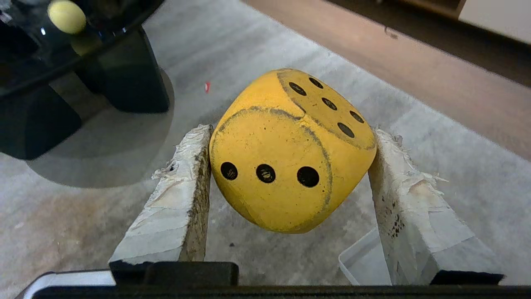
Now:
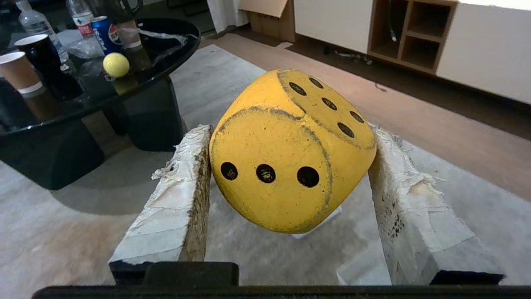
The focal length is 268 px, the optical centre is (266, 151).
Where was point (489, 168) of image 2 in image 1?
[507, 132]
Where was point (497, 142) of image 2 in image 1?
[519, 101]
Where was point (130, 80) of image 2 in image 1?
[90, 37]
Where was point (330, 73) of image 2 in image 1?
[333, 14]
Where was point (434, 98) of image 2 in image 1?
[451, 47]
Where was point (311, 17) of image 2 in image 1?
out of view
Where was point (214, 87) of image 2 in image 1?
[200, 33]
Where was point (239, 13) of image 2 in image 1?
out of view
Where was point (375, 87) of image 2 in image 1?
[384, 33]
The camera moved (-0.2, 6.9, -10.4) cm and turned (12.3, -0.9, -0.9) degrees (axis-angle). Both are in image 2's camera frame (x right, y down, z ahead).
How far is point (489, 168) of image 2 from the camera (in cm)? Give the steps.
Same point in image 1: (507, 132)
Lens distortion: small
Corrected for the turn = (507, 132) rotated by (-12.3, 0.9, 0.9) degrees = (517, 194)
Disparity in x = 517 - 489 = 28 px
Pixels from centre = 517 - 266 = 251 px
Depth = (focal length · move right - pixels from centre · move ahead) / disparity = (268 · (-0.2) - 251 · (-10.4)) / 28 = (-53.6 - (-2610.4)) / 28 = 2556.8 / 28 = 91.3 cm
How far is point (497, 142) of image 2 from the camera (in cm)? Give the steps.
Same point in image 1: (519, 101)
Lens distortion: small
Corrected for the turn = (519, 101) rotated by (-12.3, 0.9, 0.9) degrees = (523, 163)
Disparity in x = 523 - 497 = 26 px
Pixels from centre = 523 - 266 = 257 px
Depth = (focal length · move right - pixels from centre · move ahead) / disparity = (268 · (-0.2) - 257 · (-10.4)) / 26 = (-53.6 - (-2672.8)) / 26 = 2619.2 / 26 = 100.7 cm
